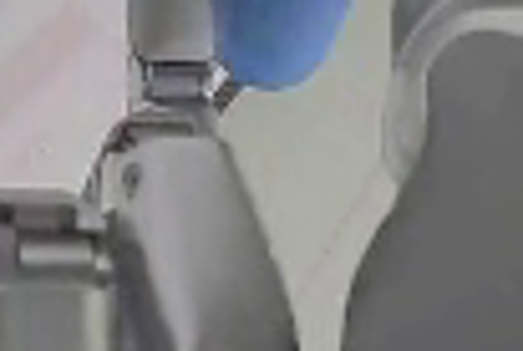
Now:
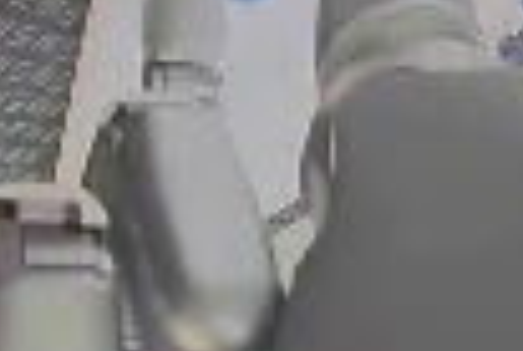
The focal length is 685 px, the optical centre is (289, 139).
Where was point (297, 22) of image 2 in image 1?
out of view
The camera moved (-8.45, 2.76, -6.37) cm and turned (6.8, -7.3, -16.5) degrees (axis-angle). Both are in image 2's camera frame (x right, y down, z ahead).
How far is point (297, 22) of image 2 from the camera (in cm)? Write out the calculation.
Same point in image 1: out of view, so can't triangulate
Estimated depth ≈ 21.1 cm
